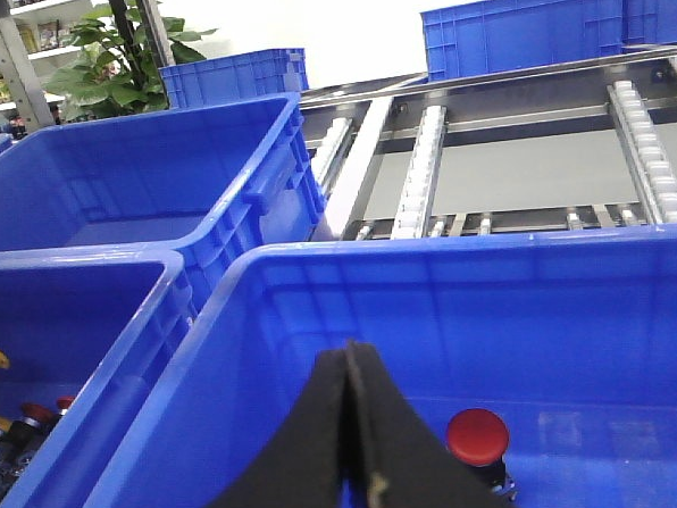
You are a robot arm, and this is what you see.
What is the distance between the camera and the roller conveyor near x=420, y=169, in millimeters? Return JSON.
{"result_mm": 815}
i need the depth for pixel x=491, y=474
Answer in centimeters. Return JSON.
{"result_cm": 36.6}
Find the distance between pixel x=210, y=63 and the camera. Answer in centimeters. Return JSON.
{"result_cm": 182.5}
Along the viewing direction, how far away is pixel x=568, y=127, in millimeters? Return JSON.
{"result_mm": 946}
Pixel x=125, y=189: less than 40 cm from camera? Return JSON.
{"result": false}
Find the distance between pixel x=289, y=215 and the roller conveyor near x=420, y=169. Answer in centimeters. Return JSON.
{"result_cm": 25.8}
